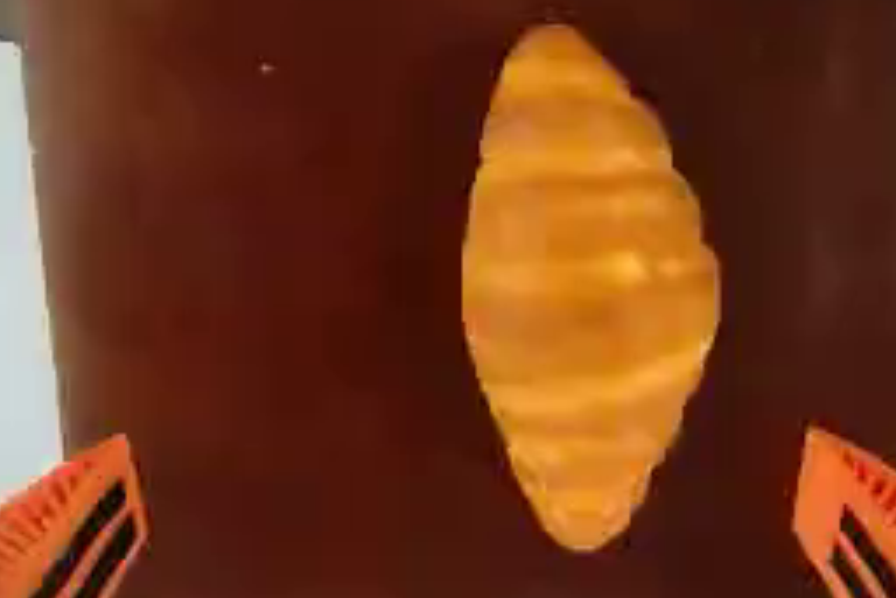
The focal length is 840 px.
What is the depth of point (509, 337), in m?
0.21
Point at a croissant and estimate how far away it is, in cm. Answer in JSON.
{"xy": [593, 278], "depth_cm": 19.9}
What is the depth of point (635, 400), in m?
0.21
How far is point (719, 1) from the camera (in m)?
0.22
